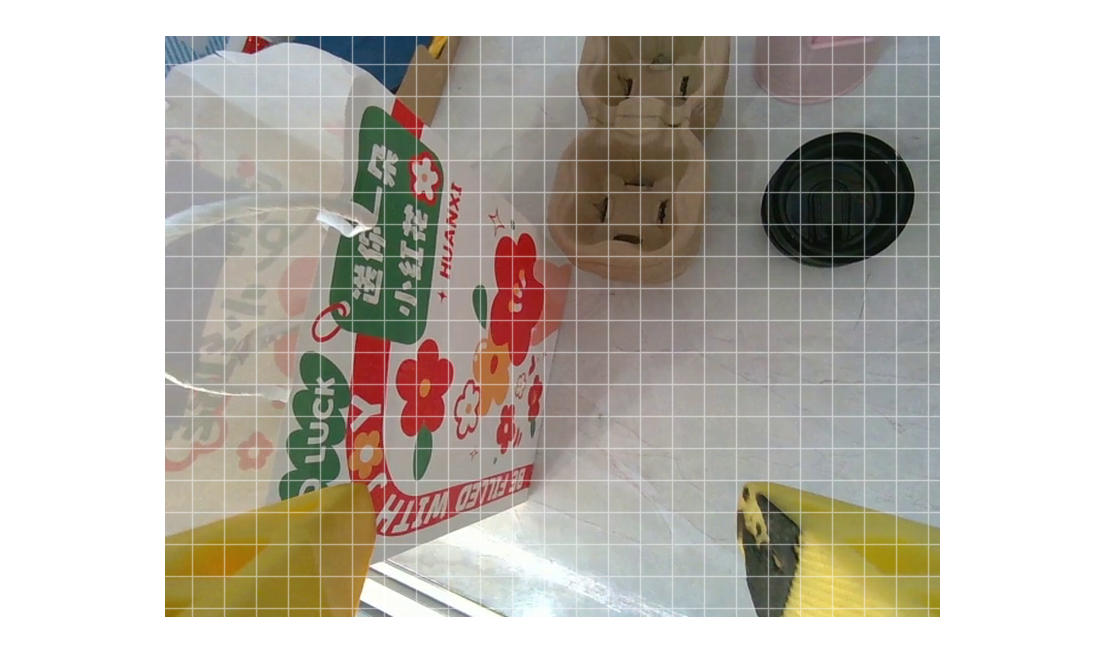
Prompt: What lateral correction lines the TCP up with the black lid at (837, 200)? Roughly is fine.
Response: right 8 inches

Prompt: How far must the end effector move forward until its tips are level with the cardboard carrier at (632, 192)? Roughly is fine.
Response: 12 inches

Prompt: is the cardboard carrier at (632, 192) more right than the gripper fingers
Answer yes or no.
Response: yes

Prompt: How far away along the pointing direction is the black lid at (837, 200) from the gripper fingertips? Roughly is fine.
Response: 11 inches

